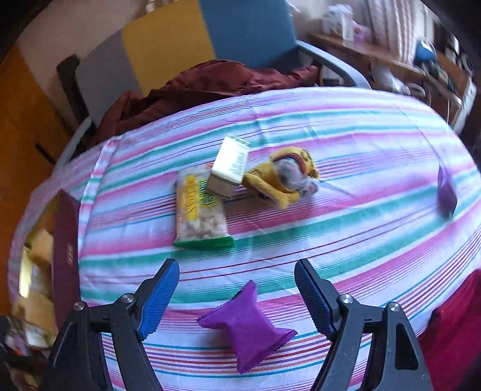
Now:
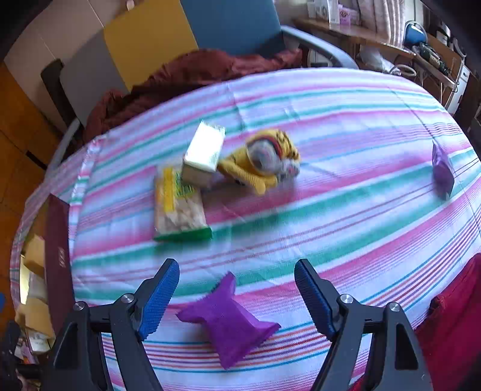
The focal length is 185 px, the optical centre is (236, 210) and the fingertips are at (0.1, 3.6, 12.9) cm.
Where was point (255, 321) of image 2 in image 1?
[272, 327]
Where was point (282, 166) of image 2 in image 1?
[304, 183]
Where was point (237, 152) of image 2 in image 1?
[262, 167]
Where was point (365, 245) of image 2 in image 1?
[374, 260]
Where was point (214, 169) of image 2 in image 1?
[240, 181]
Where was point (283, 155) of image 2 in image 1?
[305, 173]
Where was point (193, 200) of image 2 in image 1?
[216, 210]
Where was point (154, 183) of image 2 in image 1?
[176, 189]
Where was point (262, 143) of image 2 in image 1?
[288, 160]
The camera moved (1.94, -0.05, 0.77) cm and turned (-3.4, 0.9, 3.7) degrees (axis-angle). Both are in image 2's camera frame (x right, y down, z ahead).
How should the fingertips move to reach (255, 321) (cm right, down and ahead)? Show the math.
In image 1: (272, 327)
Lens distortion: too large to triangulate
Depth ~ 12.2 cm
Right of the camera ~ 1.5 cm
Down from the camera ~ 8.5 cm
From the fingertips = (right, down, depth) - fingertips = (1.5, 8.5, 12.2) - (0.1, 3.6, 12.9) = (1.4, 4.9, -0.7) cm
Between the fingers? no
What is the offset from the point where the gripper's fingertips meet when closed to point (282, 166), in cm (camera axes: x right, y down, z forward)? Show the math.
In image 1: (304, 183)
Lens distortion: too large to triangulate
Depth ~ 15.4 cm
Right of the camera ~ 4.0 cm
Down from the camera ~ -3.8 cm
From the fingertips = (right, down, depth) - fingertips = (4.0, -3.8, 15.4) - (0.1, 3.6, 12.9) = (3.9, -7.4, 2.5) cm
Between the fingers? no
